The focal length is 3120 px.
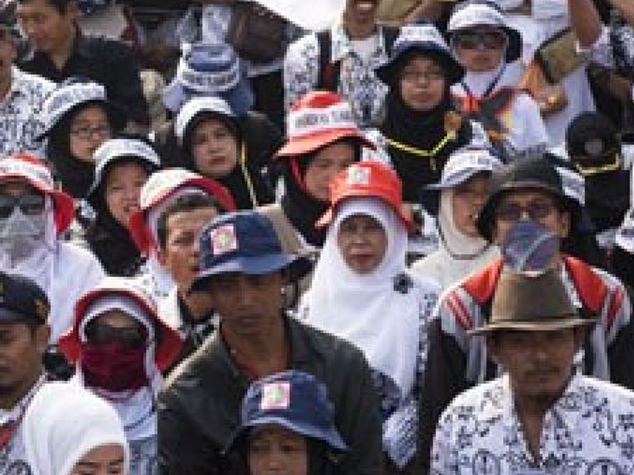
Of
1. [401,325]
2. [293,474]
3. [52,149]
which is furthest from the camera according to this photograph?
[52,149]

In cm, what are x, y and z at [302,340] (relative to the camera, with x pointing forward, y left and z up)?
(816, 4, -27)

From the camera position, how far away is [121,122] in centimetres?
1188

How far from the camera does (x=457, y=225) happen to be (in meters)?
9.66

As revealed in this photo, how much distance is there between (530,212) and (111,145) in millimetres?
1739

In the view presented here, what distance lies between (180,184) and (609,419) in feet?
7.20

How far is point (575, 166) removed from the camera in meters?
11.0

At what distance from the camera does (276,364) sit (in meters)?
8.13

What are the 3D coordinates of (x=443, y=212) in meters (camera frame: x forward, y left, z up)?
(9.72, -0.39, 0.08)

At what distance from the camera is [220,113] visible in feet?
34.6

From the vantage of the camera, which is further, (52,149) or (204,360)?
(52,149)

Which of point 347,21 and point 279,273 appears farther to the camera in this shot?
point 347,21

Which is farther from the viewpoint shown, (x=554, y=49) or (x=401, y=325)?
(x=554, y=49)

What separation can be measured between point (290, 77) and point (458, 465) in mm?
4324

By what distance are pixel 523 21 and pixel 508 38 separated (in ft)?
3.59

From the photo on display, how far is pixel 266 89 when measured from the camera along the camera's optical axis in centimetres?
1323

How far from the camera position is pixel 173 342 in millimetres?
8477

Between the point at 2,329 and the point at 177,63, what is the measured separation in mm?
5436

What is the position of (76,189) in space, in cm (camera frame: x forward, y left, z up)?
(1096, 85, 17)

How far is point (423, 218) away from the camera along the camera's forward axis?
10.4 m

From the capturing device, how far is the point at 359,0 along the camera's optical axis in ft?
38.7

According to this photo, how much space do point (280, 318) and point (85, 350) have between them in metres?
0.54

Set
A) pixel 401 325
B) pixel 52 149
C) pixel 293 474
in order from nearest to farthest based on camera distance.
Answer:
pixel 293 474 → pixel 401 325 → pixel 52 149
